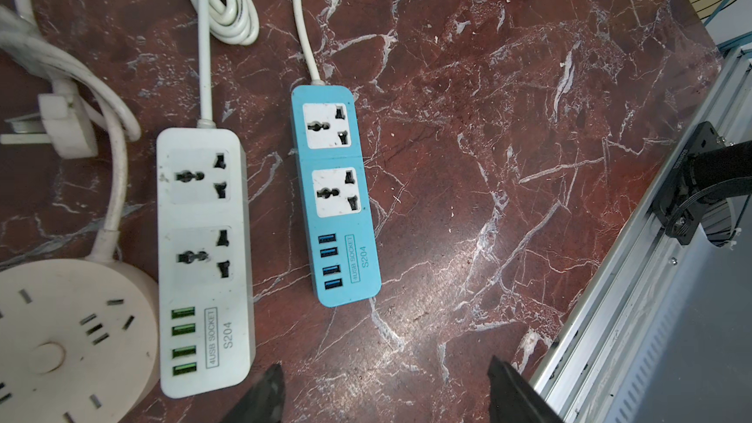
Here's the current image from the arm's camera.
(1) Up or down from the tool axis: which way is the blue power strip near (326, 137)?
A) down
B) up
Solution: B) up
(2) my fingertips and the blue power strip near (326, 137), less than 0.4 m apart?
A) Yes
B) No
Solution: A) Yes
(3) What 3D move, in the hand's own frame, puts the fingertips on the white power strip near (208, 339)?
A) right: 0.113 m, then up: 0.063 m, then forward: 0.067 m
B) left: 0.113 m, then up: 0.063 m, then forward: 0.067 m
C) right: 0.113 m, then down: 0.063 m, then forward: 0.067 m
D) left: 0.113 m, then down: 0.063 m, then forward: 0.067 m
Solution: D) left: 0.113 m, then down: 0.063 m, then forward: 0.067 m
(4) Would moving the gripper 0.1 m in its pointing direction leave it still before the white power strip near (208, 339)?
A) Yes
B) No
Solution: B) No
